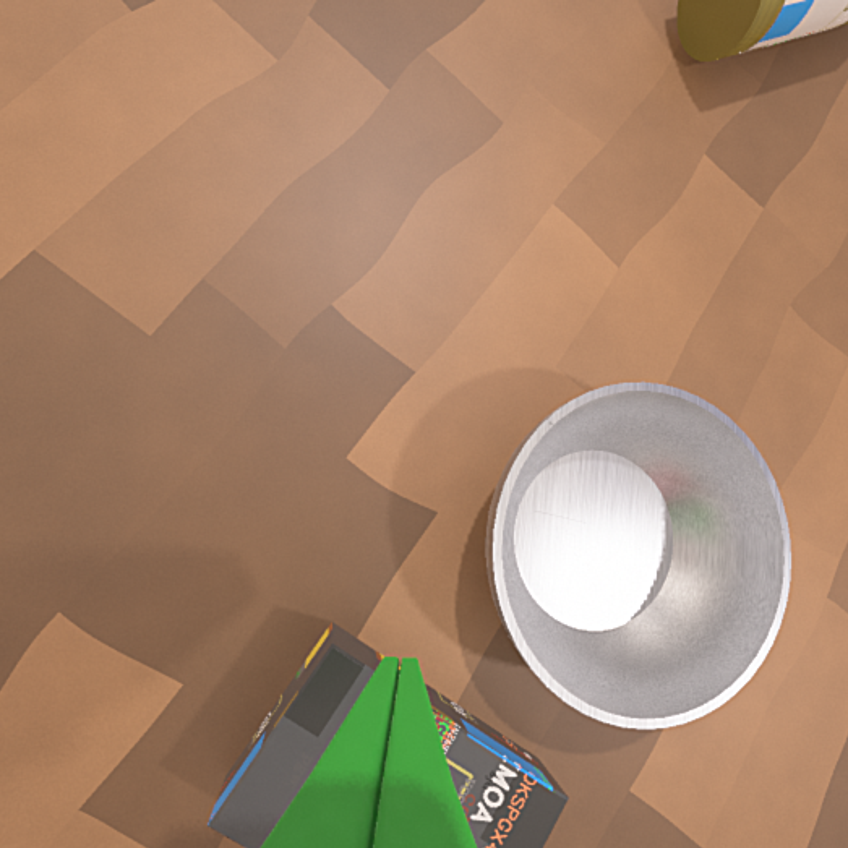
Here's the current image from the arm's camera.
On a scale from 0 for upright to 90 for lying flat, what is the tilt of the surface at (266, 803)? 90°
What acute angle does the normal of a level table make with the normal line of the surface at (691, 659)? 66°
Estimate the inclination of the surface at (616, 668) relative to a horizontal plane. 55°
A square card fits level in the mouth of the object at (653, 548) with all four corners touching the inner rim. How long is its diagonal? 103 mm
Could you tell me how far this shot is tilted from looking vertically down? 13°
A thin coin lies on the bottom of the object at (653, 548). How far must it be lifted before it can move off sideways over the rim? 34 mm
